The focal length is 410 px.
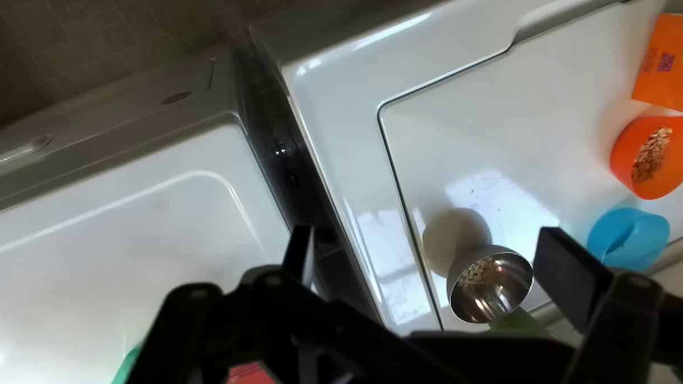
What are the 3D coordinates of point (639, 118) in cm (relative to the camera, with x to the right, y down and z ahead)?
(42.2, -10.3, 58.5)

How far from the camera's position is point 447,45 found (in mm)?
462

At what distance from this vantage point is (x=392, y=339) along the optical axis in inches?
3.36

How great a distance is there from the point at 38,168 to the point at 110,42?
31.89 inches

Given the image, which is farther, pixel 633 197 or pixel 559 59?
pixel 633 197

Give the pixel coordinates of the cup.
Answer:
[124,370]

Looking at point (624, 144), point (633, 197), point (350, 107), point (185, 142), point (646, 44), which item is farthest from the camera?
point (633, 197)

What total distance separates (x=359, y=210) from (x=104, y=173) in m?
0.289

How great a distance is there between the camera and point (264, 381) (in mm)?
486

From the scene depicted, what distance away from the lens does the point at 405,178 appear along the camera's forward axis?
20.87 inches

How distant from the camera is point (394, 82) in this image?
1.528ft

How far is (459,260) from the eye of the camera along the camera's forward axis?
0.596 meters

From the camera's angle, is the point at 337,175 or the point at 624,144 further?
the point at 624,144

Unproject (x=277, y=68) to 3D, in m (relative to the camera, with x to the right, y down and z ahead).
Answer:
(-0.069, -0.133, 0.446)

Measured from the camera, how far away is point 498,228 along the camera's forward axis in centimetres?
60.9

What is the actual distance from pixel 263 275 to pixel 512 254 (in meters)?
0.531

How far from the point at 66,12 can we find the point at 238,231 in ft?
3.294

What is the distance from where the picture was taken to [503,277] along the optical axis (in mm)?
592
